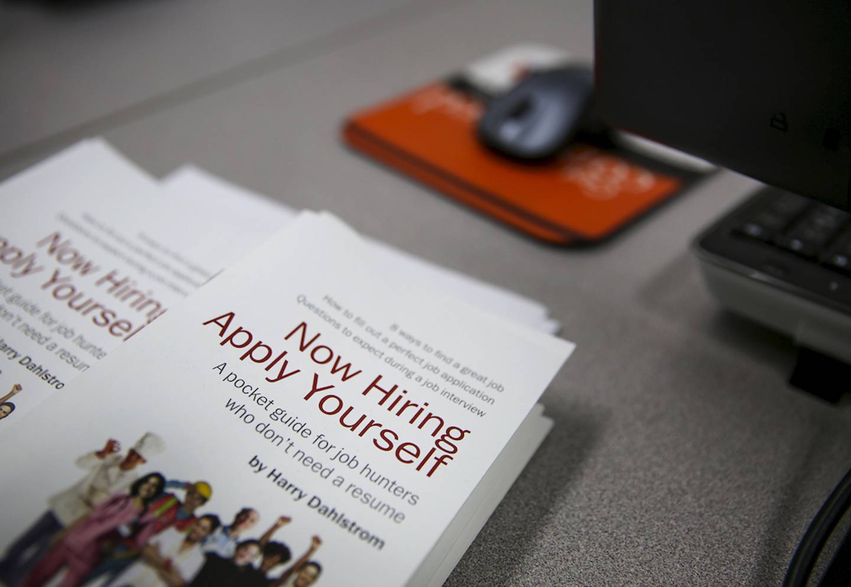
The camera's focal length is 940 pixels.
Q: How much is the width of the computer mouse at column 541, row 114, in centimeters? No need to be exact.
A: 6
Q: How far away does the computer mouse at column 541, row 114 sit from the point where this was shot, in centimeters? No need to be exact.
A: 66
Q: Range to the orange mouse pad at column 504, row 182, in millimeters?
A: 631
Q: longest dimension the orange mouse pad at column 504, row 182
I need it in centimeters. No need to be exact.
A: 22
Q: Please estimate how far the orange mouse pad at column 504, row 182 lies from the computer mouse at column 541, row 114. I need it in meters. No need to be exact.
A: 0.06
